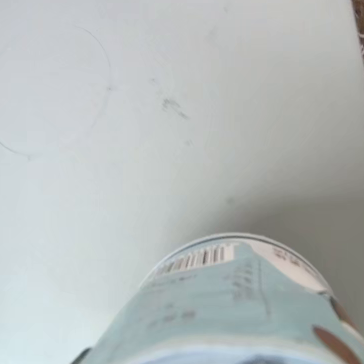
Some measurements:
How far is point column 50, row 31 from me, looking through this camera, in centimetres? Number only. 17
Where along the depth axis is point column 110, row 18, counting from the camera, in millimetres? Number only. 161
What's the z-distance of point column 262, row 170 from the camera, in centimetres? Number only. 13
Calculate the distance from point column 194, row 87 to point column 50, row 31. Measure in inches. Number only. 3
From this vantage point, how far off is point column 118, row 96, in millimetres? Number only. 153
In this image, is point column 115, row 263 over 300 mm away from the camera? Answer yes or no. No
